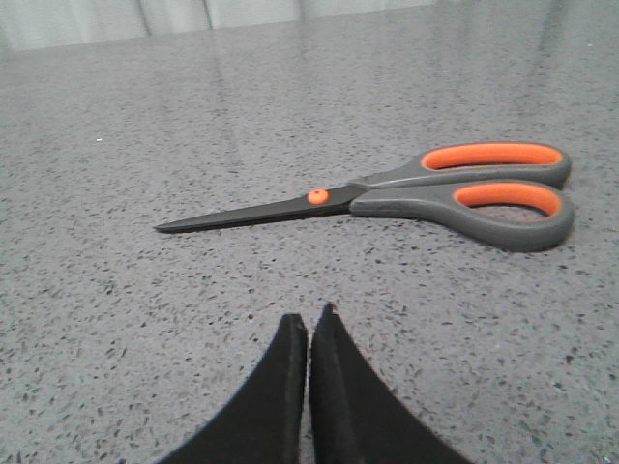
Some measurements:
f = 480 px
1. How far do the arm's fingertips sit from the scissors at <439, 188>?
~12.8 cm
